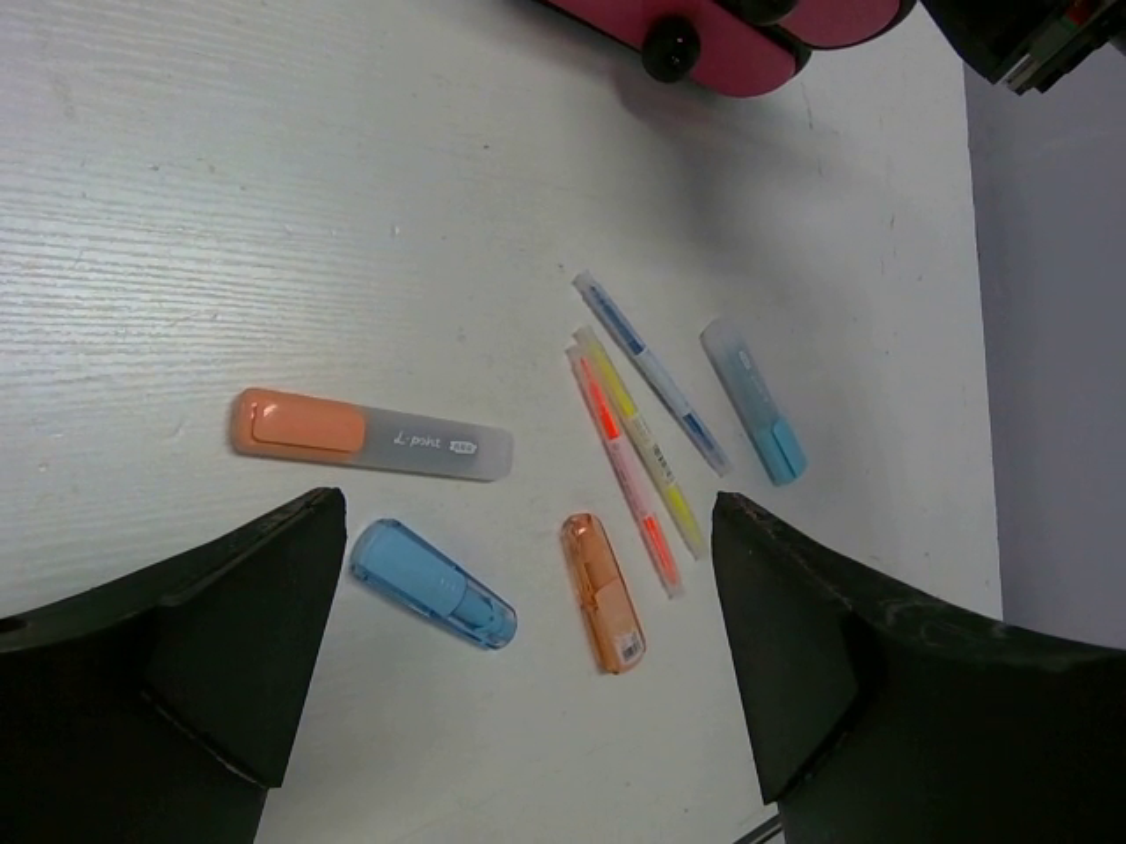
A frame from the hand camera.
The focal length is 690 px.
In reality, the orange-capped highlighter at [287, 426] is 2 cm wide.
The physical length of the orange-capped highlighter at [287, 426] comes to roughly 12 cm.
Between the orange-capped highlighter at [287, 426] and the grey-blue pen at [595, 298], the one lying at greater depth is the grey-blue pen.
